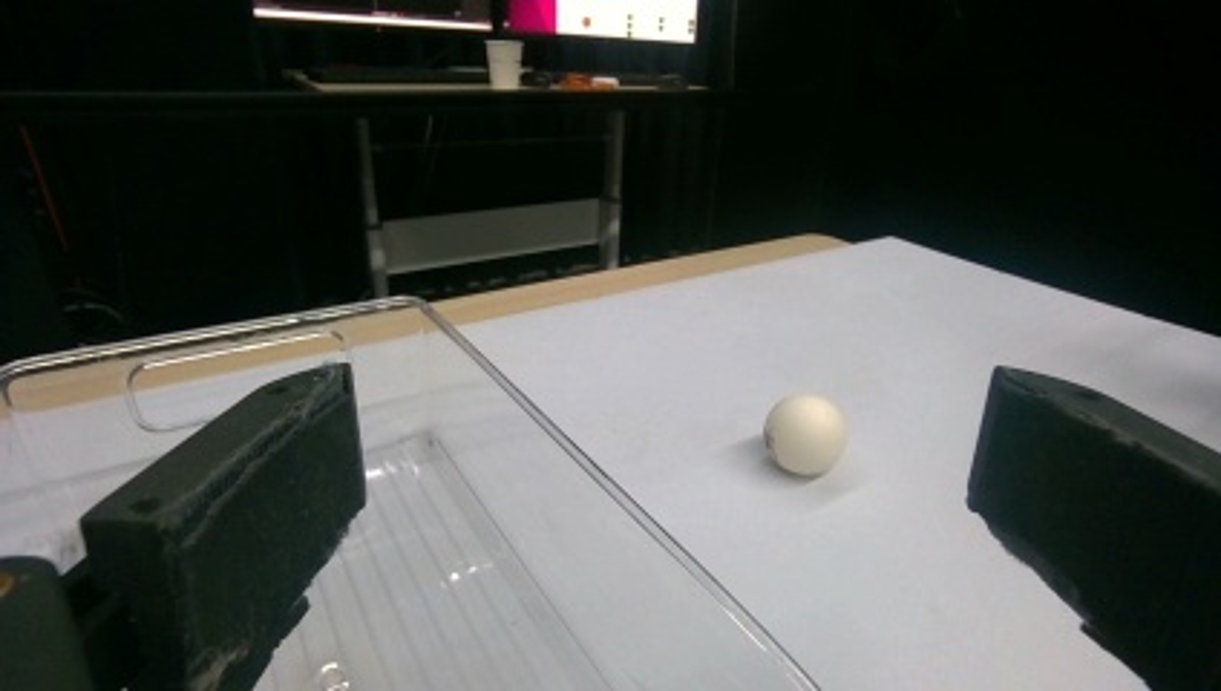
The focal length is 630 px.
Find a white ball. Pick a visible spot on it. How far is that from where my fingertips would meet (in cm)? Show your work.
Where the fingertips would meet: pixel (663, 387), depth: about 11.4 cm
White ball: pixel (807, 424), depth: about 30.0 cm
Ahead = object depth - fingertip depth = 30.0 - 11.4 = 18.6 cm
Right of the fingertips: about 8.5 cm
Down from the fingertips: about 3.0 cm
Straight-line distance = sqrt(ahead^2 + right^2 + down^2) = sqrt(18.6^2 + 8.5^2 + 3.0^2) = 20.7 cm
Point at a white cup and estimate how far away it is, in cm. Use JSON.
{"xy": [502, 50], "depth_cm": 128.2}
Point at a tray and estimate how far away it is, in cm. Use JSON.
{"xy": [505, 583], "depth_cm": 24.9}
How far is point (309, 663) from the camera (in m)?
0.214
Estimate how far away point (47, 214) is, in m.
1.270
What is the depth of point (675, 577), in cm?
16.5
